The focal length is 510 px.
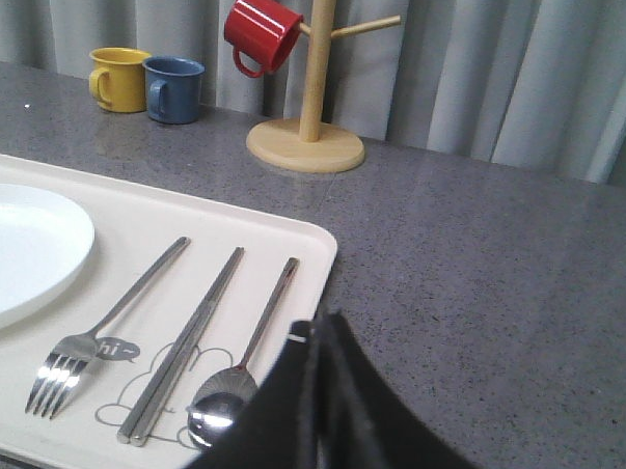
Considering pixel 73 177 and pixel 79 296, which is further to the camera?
pixel 73 177

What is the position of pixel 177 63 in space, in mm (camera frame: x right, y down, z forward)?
(-178, -223, 663)

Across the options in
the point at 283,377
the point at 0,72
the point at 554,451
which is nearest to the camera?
the point at 283,377

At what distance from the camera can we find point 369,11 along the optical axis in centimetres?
62.0

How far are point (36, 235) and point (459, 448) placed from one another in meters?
0.34

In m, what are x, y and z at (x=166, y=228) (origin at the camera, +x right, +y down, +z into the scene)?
(-0.125, -0.005, 0.438)

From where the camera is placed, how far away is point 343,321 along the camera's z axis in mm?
111

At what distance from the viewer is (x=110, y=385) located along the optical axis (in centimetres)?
29.9

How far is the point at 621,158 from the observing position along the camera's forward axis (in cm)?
65.9

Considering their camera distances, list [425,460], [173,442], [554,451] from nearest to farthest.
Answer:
[425,460] → [173,442] → [554,451]

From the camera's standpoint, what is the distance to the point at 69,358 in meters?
0.29

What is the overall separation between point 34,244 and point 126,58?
1.241 feet

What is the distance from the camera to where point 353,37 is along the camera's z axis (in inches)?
25.18

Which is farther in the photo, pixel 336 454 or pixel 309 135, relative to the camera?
pixel 309 135

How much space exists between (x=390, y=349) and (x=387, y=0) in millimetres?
438

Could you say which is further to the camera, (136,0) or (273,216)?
(136,0)

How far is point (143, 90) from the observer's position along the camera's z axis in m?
0.67

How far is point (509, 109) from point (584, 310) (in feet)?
1.06

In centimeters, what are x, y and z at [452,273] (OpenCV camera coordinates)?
(11.9, 3.3, 44.0)

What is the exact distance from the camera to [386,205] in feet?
1.74

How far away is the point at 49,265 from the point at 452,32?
510 millimetres

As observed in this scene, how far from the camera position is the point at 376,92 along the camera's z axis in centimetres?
66.6

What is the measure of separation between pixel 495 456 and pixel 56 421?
0.24m
